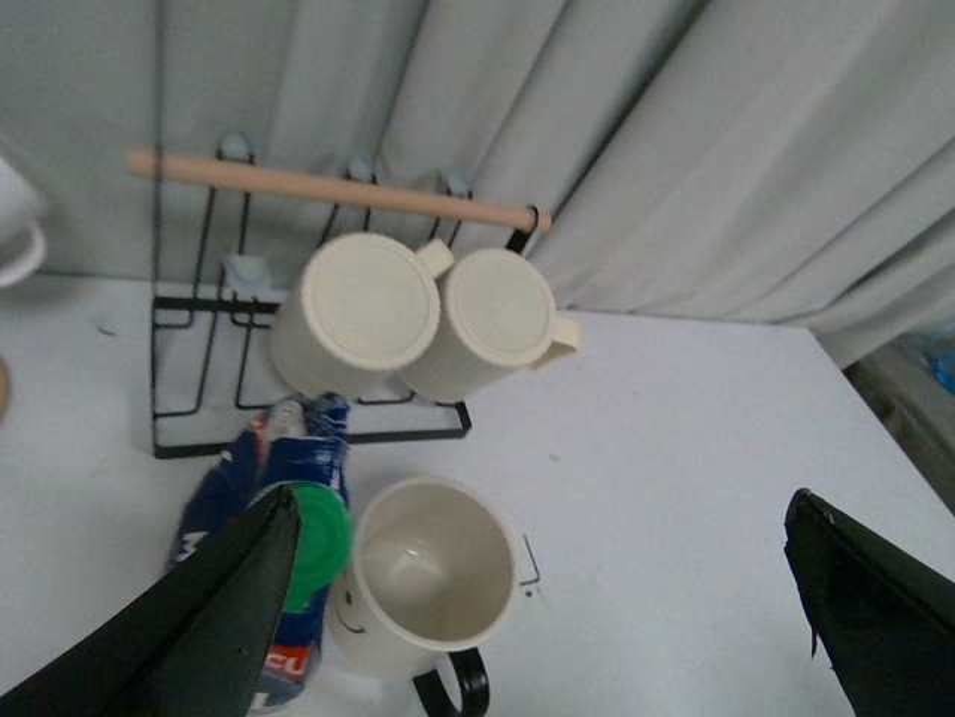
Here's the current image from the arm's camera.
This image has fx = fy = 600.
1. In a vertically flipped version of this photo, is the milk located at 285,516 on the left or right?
Left
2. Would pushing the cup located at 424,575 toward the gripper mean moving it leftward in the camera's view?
No
